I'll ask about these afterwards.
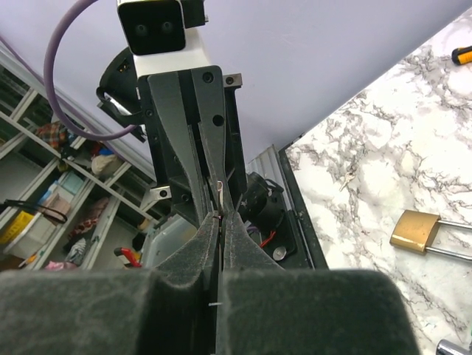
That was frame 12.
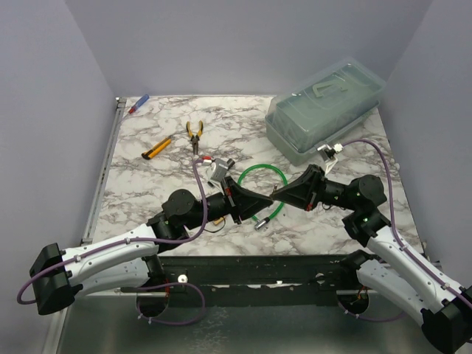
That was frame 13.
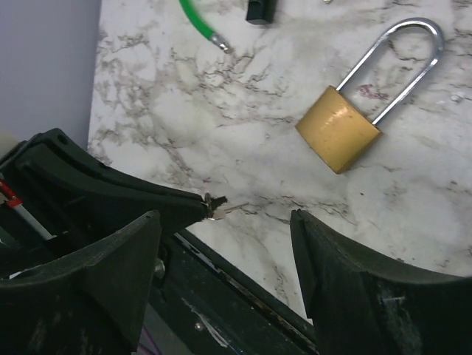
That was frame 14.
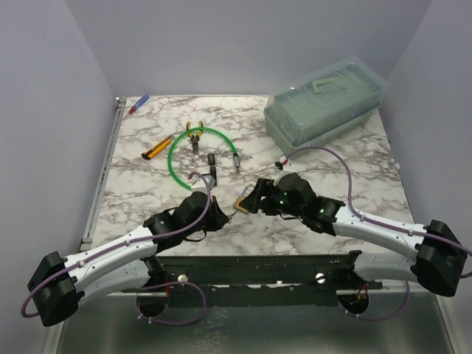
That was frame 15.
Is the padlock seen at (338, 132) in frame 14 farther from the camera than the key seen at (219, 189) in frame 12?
yes
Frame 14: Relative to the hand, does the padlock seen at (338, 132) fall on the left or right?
right
